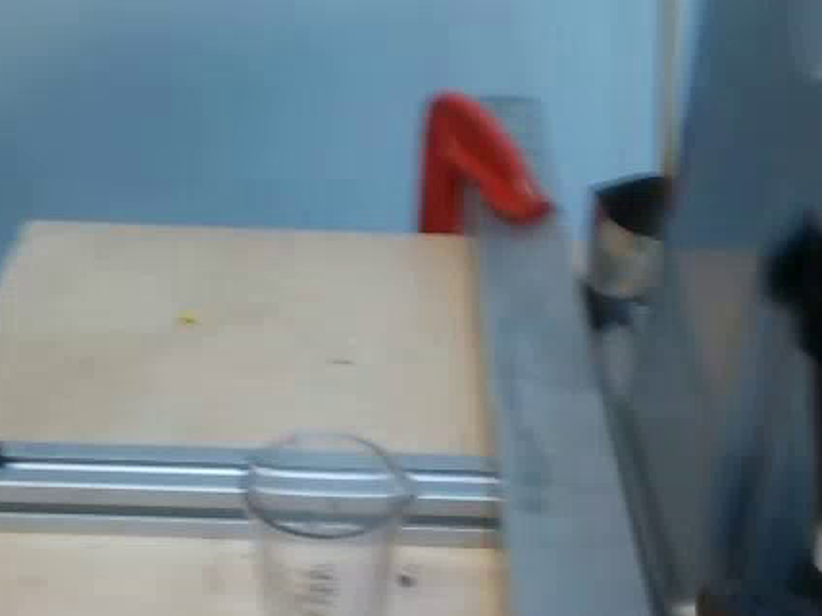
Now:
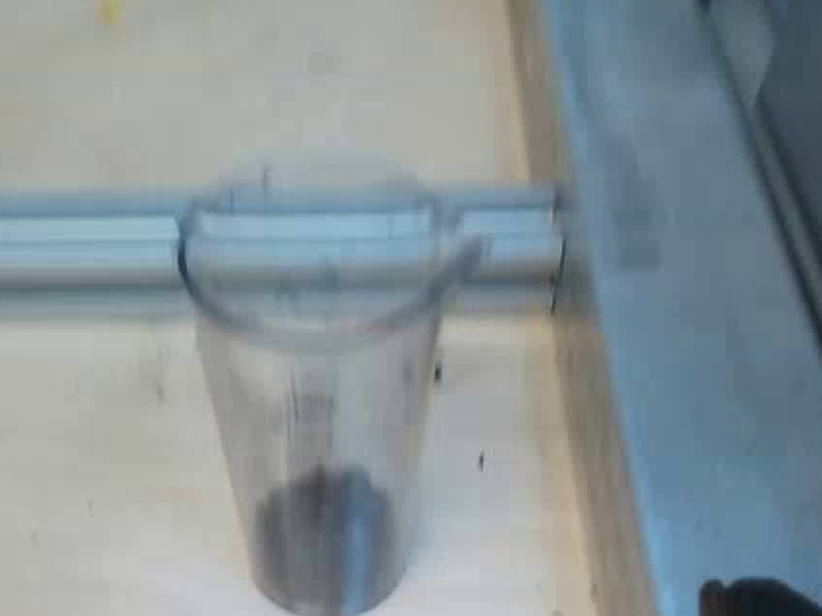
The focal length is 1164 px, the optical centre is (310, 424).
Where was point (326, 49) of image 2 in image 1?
[343, 352]
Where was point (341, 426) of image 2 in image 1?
[336, 601]
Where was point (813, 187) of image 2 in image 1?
[650, 469]
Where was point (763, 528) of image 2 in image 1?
out of view
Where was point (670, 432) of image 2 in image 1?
out of view
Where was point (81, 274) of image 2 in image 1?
[170, 504]
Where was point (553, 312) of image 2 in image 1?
[489, 544]
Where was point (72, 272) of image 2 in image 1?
[163, 503]
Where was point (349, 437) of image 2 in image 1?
[341, 609]
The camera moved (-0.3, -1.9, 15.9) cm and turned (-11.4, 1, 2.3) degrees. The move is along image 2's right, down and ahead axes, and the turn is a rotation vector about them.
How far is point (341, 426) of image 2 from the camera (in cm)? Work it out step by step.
Same point in image 1: (336, 601)
Lens distortion: small
Without the rotation = (336, 601) rotated by (11.4, -1, -2.3) degrees = (318, 367)
Disparity in y = 367 - 426 = -59 px
Pixels from centre = 367 - 424 = -57 px
Depth = (focal length × move down - pixels from centre × move ahead) / disparity = (1164 × (-1.9) - (-57) × 15.9) / (-59) = (-2211.6 - (-906.3)) / (-59) = -1305.3 / (-59) = 22.1 cm
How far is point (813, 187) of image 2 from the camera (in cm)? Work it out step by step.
Same point in image 1: (650, 469)
Lens distortion: small
Without the rotation = (650, 469) rotated by (11.4, -1, -2.3) degrees = (629, 223)
Disparity in x = 629 - 813 = -184 px
Pixels from centre = 629 - 310 = 319 px
Depth = (focal length × move right - pixels from centre × move ahead) / disparity = (1164 × (-0.3) - 319 × 15.9) / (-184) = (-349.2 - 5072.1) / (-184) = -5421.3 / (-184) = 29.5 cm
